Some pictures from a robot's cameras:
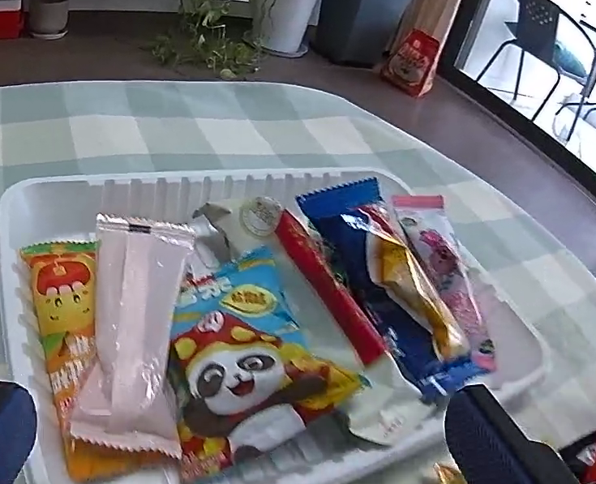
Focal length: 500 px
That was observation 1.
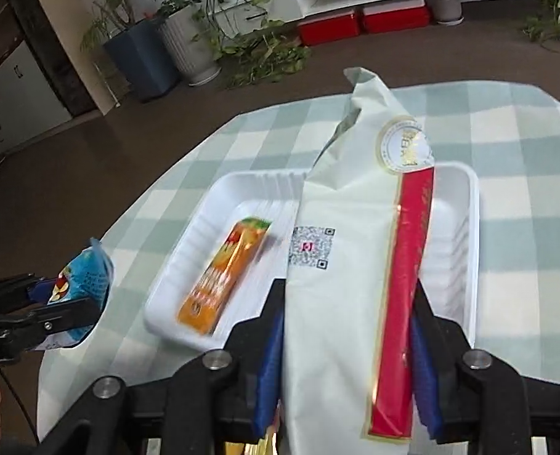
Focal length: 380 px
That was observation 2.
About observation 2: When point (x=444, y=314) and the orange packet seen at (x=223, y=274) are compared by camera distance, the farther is the orange packet seen at (x=223, y=274).
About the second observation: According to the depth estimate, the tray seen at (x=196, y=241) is 38.2 cm from the camera.
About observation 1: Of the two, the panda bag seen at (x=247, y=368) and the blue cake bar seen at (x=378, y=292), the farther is the blue cake bar.
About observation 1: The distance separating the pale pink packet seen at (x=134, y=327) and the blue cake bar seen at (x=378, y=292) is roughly 12.5 cm.
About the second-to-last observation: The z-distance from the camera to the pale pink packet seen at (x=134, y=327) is 19.3 cm.
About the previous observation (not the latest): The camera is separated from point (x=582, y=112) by 267.2 cm.
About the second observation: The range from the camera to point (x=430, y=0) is 156.0 cm.
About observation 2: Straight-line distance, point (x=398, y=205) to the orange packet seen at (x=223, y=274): 24.3 cm.
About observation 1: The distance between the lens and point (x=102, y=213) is 27.1 cm.
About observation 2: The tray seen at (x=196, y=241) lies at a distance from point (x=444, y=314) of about 24.9 cm.
